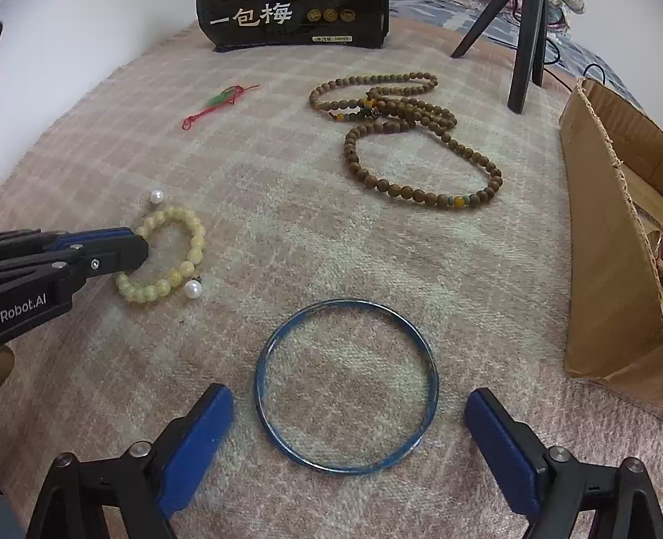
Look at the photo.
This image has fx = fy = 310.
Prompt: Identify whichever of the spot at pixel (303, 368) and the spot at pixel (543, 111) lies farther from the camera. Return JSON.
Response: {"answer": "spot at pixel (543, 111)"}

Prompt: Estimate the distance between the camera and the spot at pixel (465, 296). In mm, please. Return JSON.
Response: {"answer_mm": 126}

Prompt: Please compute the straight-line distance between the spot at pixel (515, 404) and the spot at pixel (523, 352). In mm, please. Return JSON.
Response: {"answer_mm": 24}

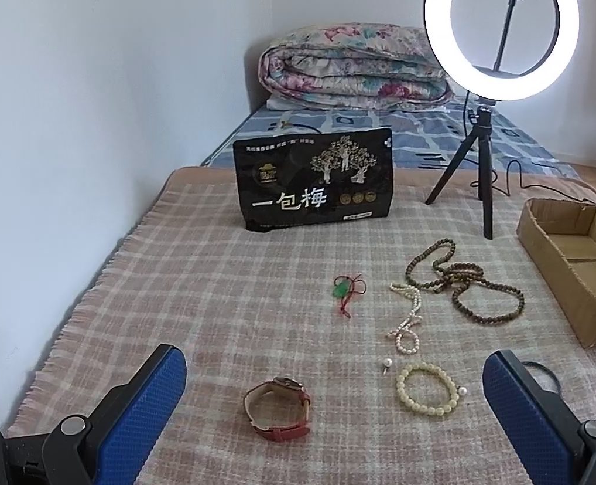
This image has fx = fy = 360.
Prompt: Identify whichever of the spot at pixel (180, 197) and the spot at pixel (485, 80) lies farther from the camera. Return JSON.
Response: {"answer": "spot at pixel (180, 197)"}

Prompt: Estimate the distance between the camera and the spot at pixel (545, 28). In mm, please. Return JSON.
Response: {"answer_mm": 1294}

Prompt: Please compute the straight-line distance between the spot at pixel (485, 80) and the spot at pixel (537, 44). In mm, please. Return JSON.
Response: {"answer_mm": 1548}

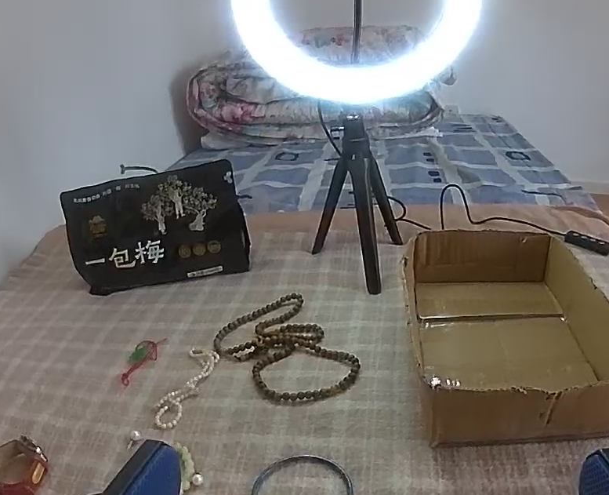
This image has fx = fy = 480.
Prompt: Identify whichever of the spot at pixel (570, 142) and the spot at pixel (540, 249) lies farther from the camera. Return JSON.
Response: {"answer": "spot at pixel (570, 142)"}

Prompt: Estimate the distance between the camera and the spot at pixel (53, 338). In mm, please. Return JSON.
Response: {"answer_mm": 525}

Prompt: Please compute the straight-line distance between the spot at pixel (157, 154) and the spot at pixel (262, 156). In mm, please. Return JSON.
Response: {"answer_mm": 297}

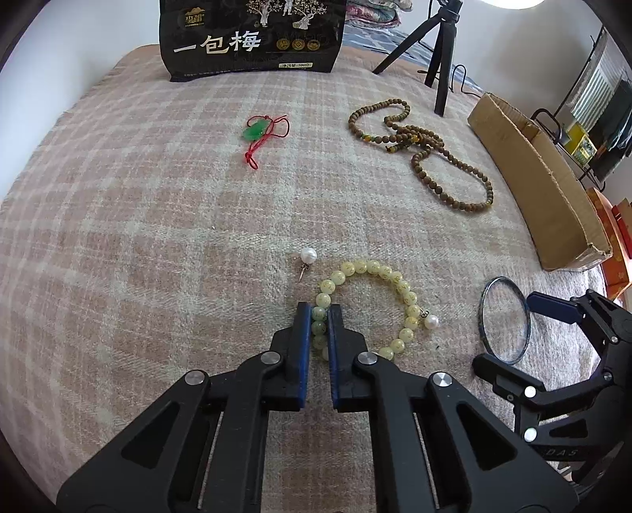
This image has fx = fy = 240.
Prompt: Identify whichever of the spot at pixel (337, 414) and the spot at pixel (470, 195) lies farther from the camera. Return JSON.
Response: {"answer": "spot at pixel (470, 195)"}

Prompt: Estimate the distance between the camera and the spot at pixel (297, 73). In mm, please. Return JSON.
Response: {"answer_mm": 260}

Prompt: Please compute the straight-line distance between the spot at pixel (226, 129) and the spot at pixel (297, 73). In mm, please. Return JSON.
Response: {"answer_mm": 160}

